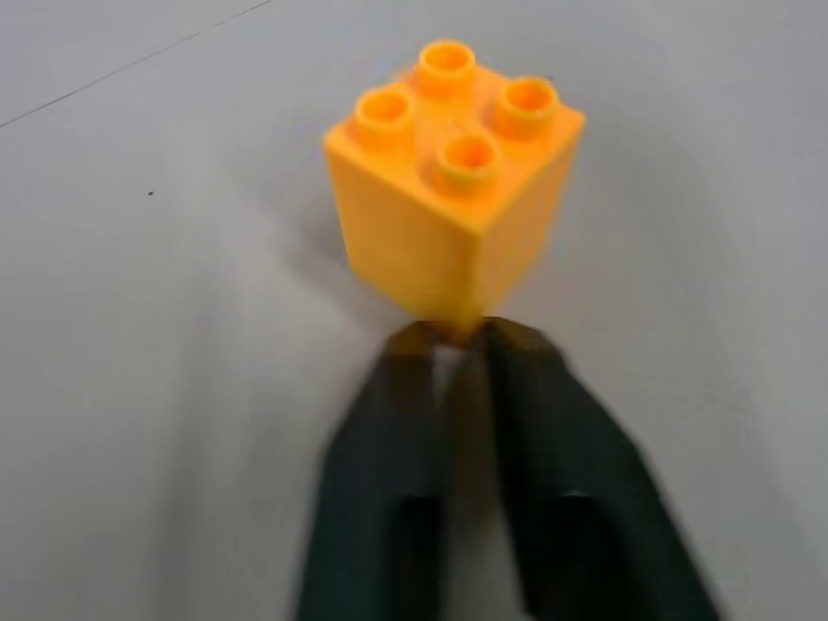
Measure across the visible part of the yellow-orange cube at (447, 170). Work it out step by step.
Real span ≈ 4.6 cm
Opposite edges: (371, 282), (511, 79)
Span in the image = √((511 − 371)² + (282 − 79)²) = 247 px
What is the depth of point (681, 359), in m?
0.105
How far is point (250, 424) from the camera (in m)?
0.097
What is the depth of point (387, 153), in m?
0.079
